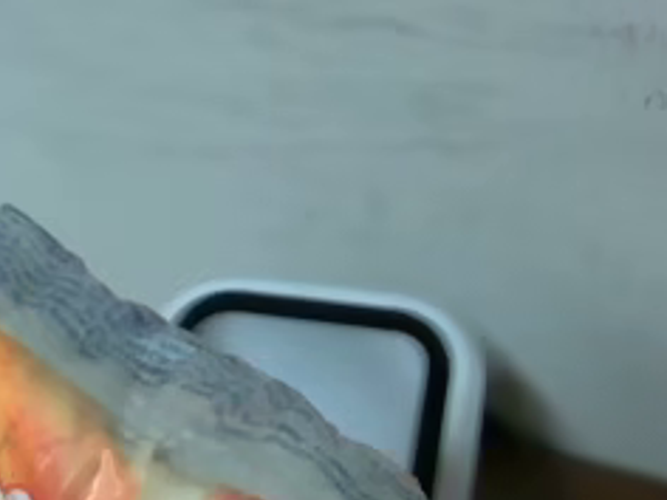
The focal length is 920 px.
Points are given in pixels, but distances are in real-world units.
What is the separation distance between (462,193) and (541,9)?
5.7cm

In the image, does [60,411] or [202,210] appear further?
[202,210]

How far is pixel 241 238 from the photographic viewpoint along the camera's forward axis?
30.6 centimetres

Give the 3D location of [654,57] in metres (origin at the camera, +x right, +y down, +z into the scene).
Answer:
(0.072, -0.043, 0.224)

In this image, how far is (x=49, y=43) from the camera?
0.289 metres

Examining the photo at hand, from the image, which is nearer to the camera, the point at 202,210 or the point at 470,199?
the point at 470,199

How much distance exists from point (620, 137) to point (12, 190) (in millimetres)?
215

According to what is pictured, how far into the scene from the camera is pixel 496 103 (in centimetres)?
24.5

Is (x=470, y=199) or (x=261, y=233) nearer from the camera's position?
(x=470, y=199)

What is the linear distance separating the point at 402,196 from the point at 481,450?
9.9 centimetres

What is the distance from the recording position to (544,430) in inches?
12.13

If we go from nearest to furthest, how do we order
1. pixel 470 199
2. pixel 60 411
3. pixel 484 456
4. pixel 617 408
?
pixel 60 411 → pixel 470 199 → pixel 617 408 → pixel 484 456

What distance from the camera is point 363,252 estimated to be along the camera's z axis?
0.959 feet

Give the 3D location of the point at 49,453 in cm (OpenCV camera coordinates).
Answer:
(-2.5, 1.8, 7.8)

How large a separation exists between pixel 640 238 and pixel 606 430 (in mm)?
75

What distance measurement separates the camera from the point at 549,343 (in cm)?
28.6

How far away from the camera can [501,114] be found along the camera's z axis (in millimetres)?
246

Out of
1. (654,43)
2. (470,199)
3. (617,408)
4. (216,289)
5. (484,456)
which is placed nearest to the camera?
(654,43)

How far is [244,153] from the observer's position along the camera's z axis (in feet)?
0.937

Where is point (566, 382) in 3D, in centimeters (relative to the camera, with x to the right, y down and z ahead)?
(7.1, 4.1, 29.2)

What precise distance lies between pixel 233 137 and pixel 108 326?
0.197 meters

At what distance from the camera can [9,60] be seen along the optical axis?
11.78 inches
